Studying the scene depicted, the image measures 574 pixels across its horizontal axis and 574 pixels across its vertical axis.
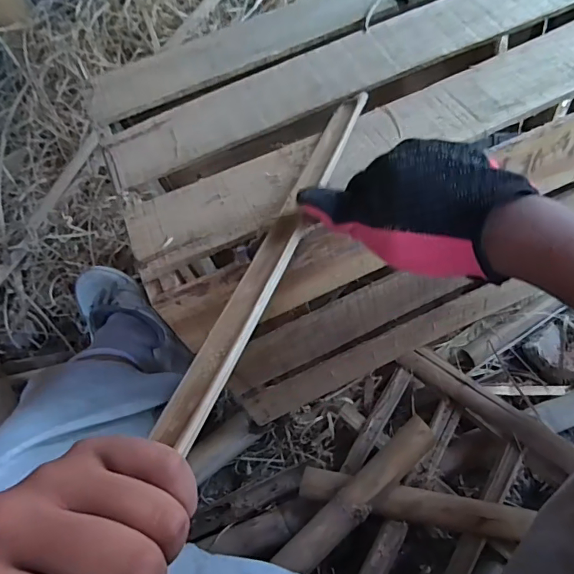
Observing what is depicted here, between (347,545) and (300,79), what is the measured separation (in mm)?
604

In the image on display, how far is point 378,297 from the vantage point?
21.38 inches

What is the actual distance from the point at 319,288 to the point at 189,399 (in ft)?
0.882

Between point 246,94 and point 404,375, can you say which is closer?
point 246,94

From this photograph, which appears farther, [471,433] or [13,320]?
[13,320]

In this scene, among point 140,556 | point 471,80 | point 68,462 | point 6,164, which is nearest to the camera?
point 140,556

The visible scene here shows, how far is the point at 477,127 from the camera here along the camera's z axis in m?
0.441

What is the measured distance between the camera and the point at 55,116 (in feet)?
3.313

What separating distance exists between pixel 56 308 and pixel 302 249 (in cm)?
66.9

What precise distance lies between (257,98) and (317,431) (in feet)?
1.506

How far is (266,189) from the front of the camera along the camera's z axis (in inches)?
18.00

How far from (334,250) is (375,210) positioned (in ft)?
0.457

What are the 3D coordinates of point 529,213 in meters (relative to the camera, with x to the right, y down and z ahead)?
(0.151, -0.045, 0.279)

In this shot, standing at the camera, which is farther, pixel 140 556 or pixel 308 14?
pixel 308 14

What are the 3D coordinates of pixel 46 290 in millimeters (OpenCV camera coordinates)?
(-438, 16, 944)

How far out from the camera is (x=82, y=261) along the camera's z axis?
960mm

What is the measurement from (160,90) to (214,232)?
0.781 feet

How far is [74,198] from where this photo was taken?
0.954m

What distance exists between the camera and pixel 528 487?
25.31 inches

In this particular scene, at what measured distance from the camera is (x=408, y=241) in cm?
30.1

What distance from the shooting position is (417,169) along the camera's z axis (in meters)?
0.305

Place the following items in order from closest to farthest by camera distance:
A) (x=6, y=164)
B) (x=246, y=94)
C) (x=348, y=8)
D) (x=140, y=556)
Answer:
(x=140, y=556) < (x=246, y=94) < (x=348, y=8) < (x=6, y=164)

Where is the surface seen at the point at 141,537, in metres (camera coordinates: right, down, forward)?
(-0.050, 0.089, 0.162)
